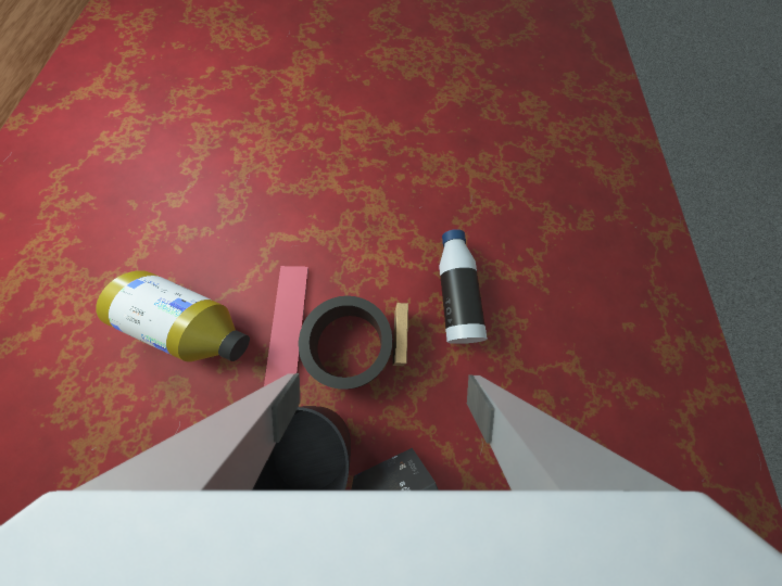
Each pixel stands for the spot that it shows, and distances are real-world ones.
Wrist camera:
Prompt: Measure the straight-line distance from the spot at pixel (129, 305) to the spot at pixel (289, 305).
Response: 5.8 in

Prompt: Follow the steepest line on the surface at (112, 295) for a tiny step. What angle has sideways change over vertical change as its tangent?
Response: 84°

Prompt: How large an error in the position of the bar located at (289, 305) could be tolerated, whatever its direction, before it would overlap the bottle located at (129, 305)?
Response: 0.9 in

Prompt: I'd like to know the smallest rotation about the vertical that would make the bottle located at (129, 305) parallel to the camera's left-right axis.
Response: 23°

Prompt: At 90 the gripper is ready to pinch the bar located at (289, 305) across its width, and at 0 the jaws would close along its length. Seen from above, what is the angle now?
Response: 90°

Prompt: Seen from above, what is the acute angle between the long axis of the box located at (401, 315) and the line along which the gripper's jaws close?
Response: 88°

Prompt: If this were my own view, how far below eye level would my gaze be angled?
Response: 71°

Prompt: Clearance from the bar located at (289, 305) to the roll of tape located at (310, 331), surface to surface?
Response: 0.4 in

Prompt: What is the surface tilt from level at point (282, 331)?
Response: 0°

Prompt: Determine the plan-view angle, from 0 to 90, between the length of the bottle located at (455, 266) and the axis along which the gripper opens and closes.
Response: 87°

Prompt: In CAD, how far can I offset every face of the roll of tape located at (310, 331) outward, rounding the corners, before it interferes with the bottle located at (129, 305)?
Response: 2.3 in

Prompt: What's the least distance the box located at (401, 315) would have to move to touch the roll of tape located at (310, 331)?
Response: 0.2 in

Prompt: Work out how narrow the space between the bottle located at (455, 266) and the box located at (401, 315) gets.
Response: 1.8 in

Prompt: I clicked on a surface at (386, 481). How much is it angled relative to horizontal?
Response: 90°

